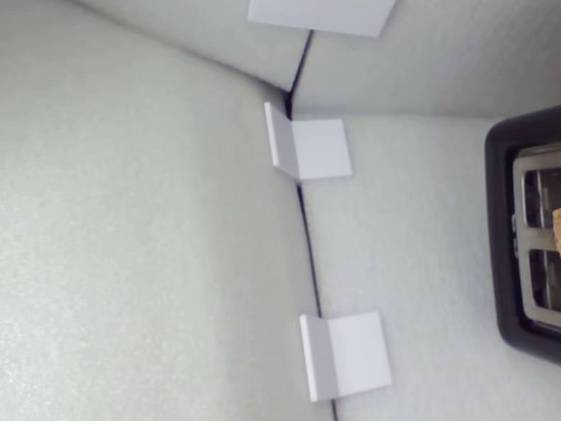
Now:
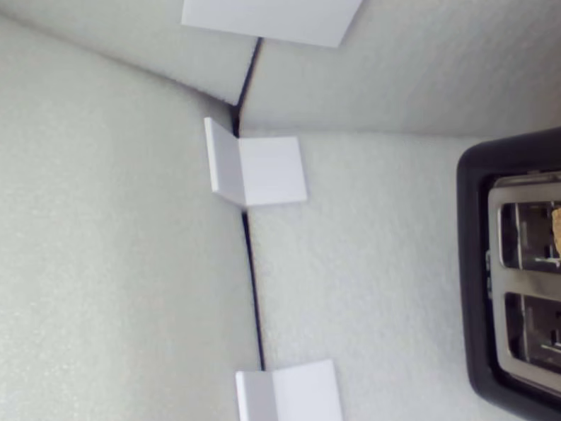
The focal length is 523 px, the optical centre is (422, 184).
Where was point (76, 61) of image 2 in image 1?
[161, 54]
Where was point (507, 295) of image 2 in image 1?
[531, 251]
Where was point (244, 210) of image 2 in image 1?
[298, 183]
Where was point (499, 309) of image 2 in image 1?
[524, 265]
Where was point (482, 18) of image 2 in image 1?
[506, 5]
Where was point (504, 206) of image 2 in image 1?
[527, 173]
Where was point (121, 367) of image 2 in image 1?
[213, 302]
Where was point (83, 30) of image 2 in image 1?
[166, 28]
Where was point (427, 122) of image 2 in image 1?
[458, 104]
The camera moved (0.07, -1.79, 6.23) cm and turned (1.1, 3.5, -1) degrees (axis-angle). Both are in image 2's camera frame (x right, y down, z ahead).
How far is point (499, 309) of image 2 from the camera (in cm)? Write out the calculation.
Same point in image 1: (524, 265)
Lens distortion: small
Without the rotation = (524, 265) rotated by (-1.1, -3.5, 1) degrees = (490, 276)
Parallax in y = 276 - 309 = -33 px
Pixels from centre = 276 - 184 = 92 px
Depth = (focal length × move down - pixels from centre × move ahead) / parallax = (523 × (-1.79) - 92 × 6.23) / (-33) = (-936.17 - 573.16) / (-33) = -1509.33 / (-33) = 45.7 cm
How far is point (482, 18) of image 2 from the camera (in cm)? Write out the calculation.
Same point in image 1: (506, 5)
Lens distortion: small
Without the rotation = (506, 5) rotated by (-1.1, -3.5, 1) degrees = (476, 19)
Parallax in x = 476 - 482 = -6 px, too small to triangulate
Depth by eye ≈ 47.6 cm
